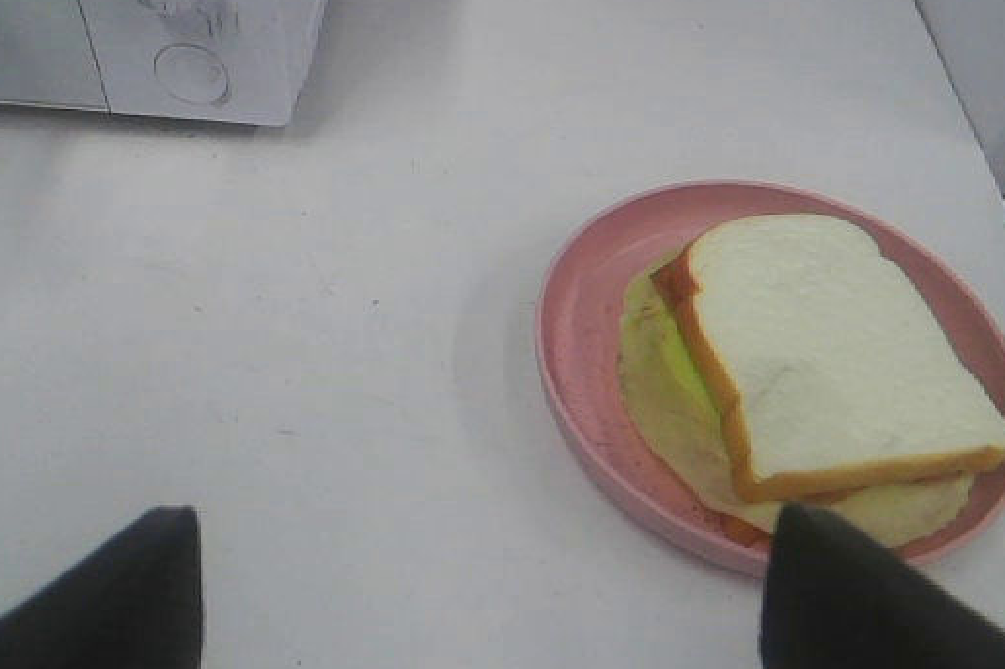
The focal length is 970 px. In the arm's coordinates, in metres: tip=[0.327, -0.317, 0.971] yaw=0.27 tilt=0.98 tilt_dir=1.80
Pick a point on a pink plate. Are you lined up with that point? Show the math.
Pink plate: pixel (576, 332)
Going straight down, the gripper lands: below the picture
Error right in the picture ≈ 0.064 m
Error up in the picture ≈ 0.208 m
Picture right, in the arm's axes = (cos(yaw), sin(yaw)) = (cos(0.27), sin(0.27)) = (0.964, 0.267)
Picture up, in the arm's axes = (-sin(yaw), cos(yaw)) = (-0.267, 0.964)
Move = error right · picture right + error up · picture up = 0.064 · (0.964, 0.267) + 0.208 · (-0.267, 0.964) = (0.006, 0.218) m
Target = tip + move = (0.327, -0.317) + (0.006, 0.218) = (0.333, -0.099) m
Length of the move = √(0.006² + 0.218²) = 0.218 m
Lined up (within 0.02 m)? 0.218 ≥ 0.02, so no
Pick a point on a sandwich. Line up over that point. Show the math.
Sandwich: pixel (820, 371)
Going straight down, the gripper lands: below the picture
Error right in the picture ≈ 0.151 m
Error up in the picture ≈ 0.163 m
Picture right, in the arm's axes = (cos(yaw), sin(yaw)) = (cos(0.27), sin(0.27)) = (0.964, 0.267)
Picture up, in the arm's axes = (-sin(yaw), cos(yaw)) = (-0.267, 0.964)
Move = error right · picture right + error up · picture up = 0.151 · (0.964, 0.267) + 0.163 · (-0.267, 0.964) = (0.102, 0.197) m
Target = tip + move = (0.327, -0.317) + (0.102, 0.197) = (0.429, -0.120) m
Length of the move = √(0.102² + 0.197²) = 0.222 m
Lined up to begin with (within 0.02 m)? 0.222 ≥ 0.02, so no
